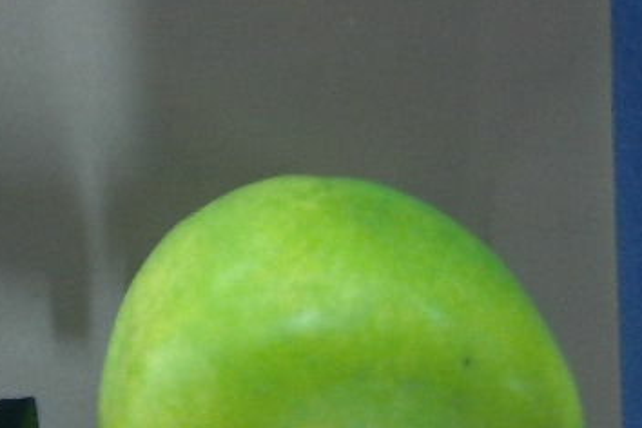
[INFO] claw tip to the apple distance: 1.5 inches
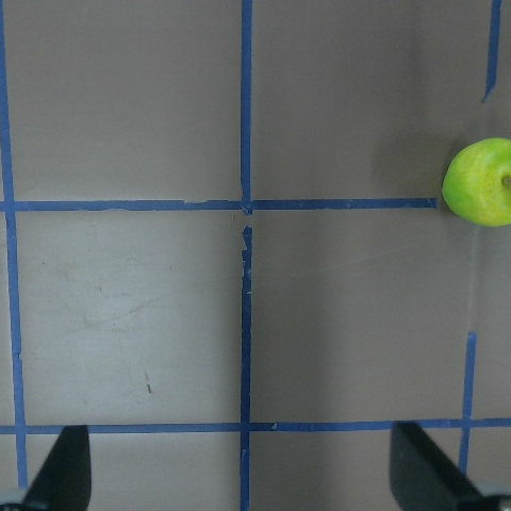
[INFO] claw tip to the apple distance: 15.3 inches
